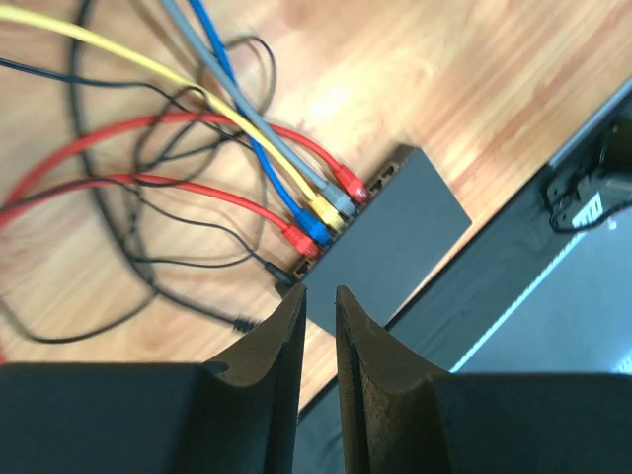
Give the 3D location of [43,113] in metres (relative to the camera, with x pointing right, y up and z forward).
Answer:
(-0.156, 0.071, 0.213)

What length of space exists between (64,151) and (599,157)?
0.48 m

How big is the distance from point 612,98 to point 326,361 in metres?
0.41

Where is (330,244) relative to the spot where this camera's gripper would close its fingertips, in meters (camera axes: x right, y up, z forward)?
(0.007, 0.017, 0.151)

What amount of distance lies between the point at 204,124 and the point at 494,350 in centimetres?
42.1

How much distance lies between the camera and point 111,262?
256 mm

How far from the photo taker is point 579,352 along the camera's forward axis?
22.36 inches

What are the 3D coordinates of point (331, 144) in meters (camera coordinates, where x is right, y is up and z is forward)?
(0.007, 0.072, 0.293)

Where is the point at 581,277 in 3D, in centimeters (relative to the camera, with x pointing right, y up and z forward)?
(33.9, -5.0, 50.0)

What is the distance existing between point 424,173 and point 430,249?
0.07 metres

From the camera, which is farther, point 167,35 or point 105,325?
point 105,325

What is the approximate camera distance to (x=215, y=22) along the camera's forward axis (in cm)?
23.3

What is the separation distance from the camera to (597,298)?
1.764ft

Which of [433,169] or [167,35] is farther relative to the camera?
[433,169]

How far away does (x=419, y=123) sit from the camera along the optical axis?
320 mm

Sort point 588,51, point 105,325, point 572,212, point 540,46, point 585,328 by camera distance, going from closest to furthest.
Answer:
1. point 105,325
2. point 540,46
3. point 588,51
4. point 572,212
5. point 585,328

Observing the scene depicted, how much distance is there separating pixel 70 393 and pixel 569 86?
467 millimetres

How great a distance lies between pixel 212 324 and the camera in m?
0.30

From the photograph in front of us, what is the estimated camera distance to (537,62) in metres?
0.35

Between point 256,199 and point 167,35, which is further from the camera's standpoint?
point 256,199

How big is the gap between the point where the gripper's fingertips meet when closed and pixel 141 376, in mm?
118

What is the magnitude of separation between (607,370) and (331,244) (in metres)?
0.61

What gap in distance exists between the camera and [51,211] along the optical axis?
0.23 m

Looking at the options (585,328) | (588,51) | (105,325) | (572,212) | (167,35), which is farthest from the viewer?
(585,328)

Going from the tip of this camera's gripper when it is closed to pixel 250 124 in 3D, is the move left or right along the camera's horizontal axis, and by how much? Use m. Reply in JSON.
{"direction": "left", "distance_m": 0.045}

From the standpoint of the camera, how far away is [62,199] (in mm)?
232

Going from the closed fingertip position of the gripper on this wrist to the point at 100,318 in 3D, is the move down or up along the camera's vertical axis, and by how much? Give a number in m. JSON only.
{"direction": "down", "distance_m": 0.034}
